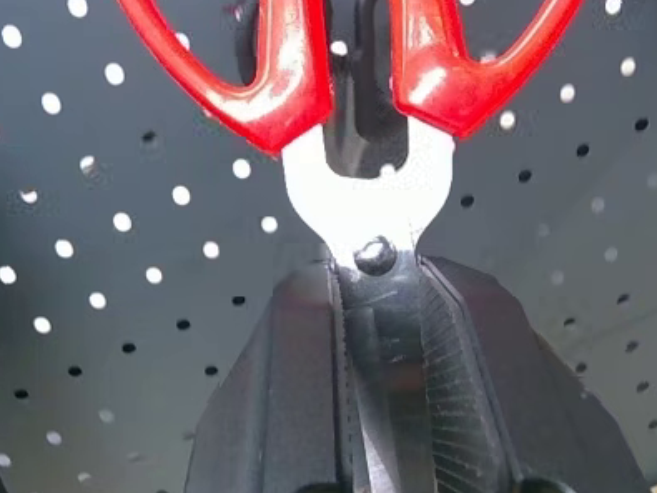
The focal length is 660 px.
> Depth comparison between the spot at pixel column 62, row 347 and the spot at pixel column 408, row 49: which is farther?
the spot at pixel column 62, row 347
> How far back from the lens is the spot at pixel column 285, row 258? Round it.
24 centimetres
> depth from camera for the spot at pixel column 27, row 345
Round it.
25 centimetres
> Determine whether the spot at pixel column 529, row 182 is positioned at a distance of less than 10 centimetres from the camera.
no
